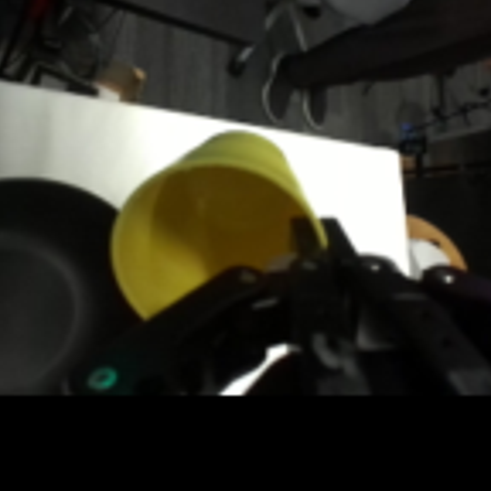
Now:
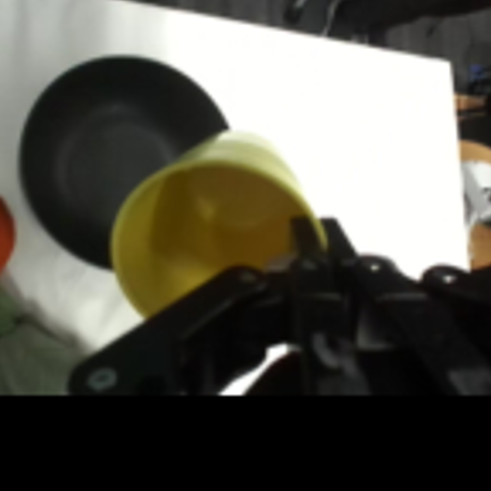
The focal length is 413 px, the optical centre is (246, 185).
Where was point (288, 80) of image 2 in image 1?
hidden
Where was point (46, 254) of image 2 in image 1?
out of view
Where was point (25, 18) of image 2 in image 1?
out of view
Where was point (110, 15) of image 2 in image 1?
[3, 104]
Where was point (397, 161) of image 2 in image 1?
hidden
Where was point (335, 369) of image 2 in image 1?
on the gripper
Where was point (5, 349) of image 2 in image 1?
out of view
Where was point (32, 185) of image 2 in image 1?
out of view
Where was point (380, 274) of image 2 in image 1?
on the gripper
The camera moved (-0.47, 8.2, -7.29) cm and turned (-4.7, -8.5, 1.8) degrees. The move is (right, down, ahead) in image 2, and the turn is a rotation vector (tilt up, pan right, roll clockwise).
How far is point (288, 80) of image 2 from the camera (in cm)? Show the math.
In image 1: hidden, so can't triangulate
Depth ≈ 48.6 cm
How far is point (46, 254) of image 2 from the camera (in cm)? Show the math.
In image 1: out of view, so can't triangulate
Depth ≈ 34.2 cm
